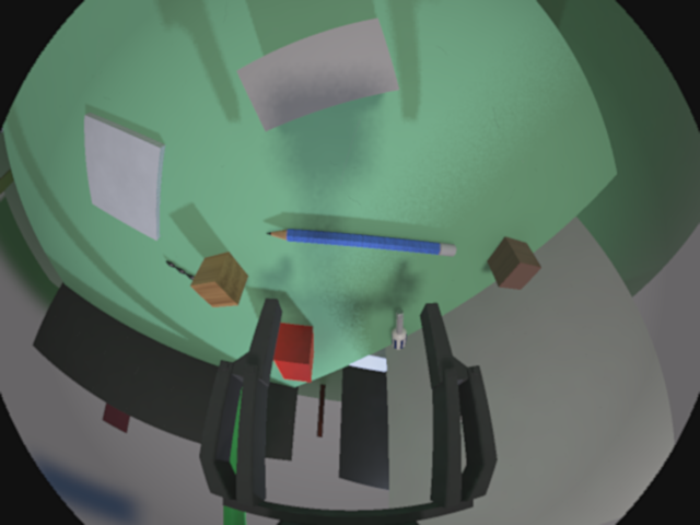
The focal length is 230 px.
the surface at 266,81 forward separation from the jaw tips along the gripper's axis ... 0.022 m
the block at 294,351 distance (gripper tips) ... 0.160 m
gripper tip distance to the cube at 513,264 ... 0.133 m
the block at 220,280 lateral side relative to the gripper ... Left
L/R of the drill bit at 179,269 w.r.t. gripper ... Left
